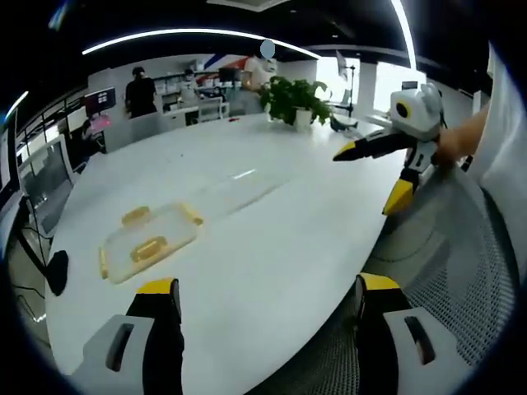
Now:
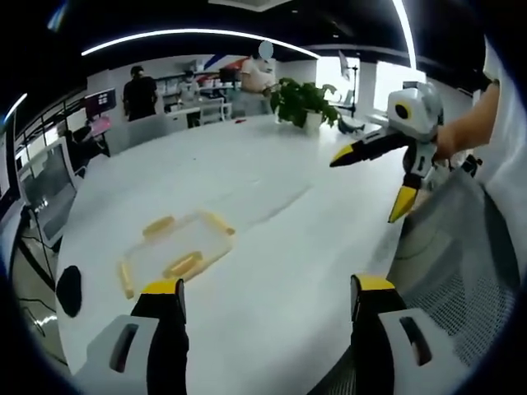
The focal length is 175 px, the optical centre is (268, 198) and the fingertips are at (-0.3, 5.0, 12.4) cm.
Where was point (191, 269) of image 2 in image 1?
[157, 253]
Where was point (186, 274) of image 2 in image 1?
[152, 257]
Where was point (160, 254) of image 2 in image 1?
[134, 240]
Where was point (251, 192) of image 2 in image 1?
[228, 186]
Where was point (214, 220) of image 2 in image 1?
[184, 210]
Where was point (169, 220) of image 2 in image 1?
[144, 210]
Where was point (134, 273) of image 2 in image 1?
[111, 256]
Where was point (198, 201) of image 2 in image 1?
[181, 194]
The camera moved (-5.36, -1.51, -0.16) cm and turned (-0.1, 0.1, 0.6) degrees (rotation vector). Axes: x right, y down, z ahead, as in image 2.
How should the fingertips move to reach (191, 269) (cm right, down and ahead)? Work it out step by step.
In image 1: (157, 253)
Lens distortion: too large to triangulate
Depth by eye ≈ 19.8 cm
Right of the camera ≈ -9.9 cm
Down from the camera ≈ 9.3 cm
From the fingertips = (right, down, depth) - fingertips = (-9.9, 9.3, 19.8) - (-0.3, 5.0, 12.4) = (-9.6, 4.3, 7.4) cm
Would closing now pinch that exact spot? no
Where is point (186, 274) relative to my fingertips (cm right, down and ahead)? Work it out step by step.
In image 1: (152, 257)
Lens distortion: too large to triangulate
Depth by eye ≈ 19.3 cm
Right of the camera ≈ -10.5 cm
Down from the camera ≈ 9.9 cm
From the fingertips = (right, down, depth) - fingertips = (-10.5, 9.9, 19.3) - (-0.3, 5.0, 12.4) = (-10.2, 4.9, 6.9) cm
Would closing now pinch that exact spot? no
